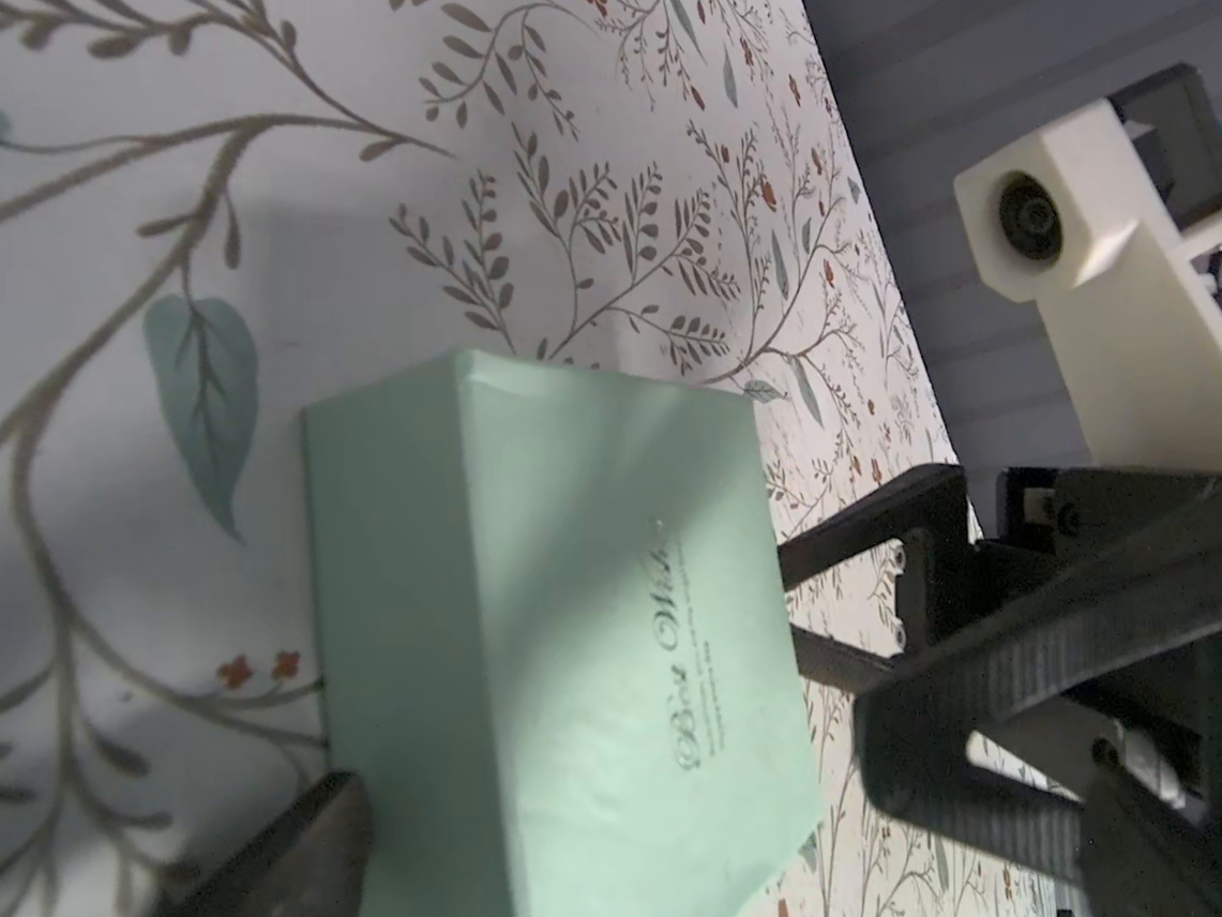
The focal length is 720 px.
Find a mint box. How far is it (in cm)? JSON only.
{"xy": [561, 698], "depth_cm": 9.6}
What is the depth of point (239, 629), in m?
0.10
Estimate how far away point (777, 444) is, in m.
0.28
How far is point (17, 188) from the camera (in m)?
0.09
